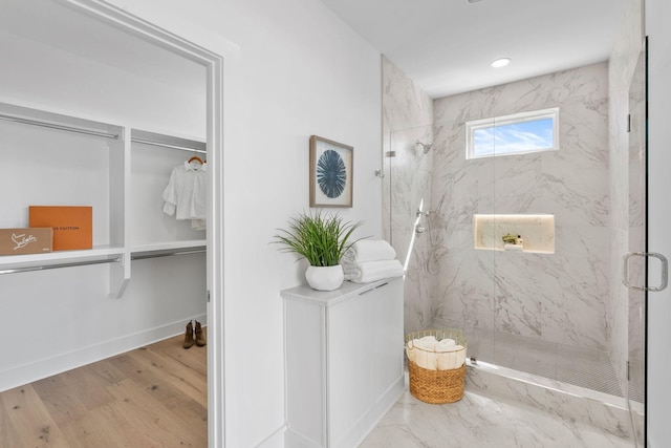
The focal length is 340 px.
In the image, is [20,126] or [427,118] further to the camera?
[427,118]

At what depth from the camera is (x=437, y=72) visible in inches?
121

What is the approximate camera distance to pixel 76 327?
2.63 metres

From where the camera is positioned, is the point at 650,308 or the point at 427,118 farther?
the point at 427,118

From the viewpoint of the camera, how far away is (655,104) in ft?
3.62

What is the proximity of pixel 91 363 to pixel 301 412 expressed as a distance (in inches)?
79.3

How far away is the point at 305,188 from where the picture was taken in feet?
6.40

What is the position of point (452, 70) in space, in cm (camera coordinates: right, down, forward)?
(105, -137, 303)

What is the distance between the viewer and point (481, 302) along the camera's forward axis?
8.88 feet

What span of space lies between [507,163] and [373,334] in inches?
64.2

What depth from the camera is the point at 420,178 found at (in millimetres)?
2758

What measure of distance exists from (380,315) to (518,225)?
134 cm

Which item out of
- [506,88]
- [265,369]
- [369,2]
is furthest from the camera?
[506,88]

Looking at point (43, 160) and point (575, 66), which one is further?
point (575, 66)

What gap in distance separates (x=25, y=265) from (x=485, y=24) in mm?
3403

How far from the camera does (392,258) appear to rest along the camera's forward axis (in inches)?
88.3

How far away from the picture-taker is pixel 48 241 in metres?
2.19

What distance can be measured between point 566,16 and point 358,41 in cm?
137

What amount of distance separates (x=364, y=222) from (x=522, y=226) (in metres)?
1.20

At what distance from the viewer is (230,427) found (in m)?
1.49

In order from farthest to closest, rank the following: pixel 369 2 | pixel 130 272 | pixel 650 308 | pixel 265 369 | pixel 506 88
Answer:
pixel 506 88, pixel 130 272, pixel 369 2, pixel 265 369, pixel 650 308

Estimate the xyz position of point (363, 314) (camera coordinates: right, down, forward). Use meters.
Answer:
(0.15, 0.50, 1.87)

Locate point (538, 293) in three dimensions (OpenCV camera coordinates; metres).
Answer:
(1.57, 0.54, 2.62)
